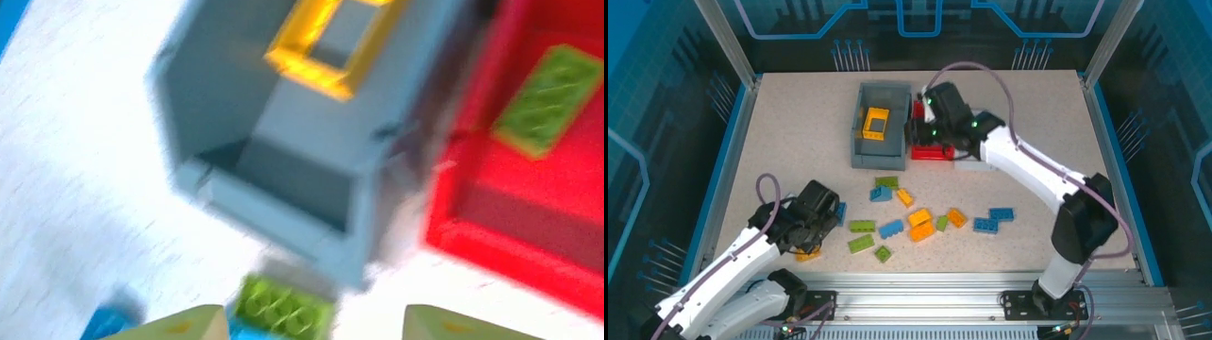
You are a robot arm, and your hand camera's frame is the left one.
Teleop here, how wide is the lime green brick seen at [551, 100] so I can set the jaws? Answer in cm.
My estimate is 3.6 cm.
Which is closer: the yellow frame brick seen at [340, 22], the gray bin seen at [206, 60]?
The gray bin is nearer the lens.
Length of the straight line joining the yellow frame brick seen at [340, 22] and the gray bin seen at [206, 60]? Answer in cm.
That's roughly 12.6 cm.
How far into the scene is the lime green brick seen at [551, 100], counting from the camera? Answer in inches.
About 10.2 in.
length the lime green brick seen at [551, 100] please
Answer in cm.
I make the lime green brick seen at [551, 100] about 6.8 cm.
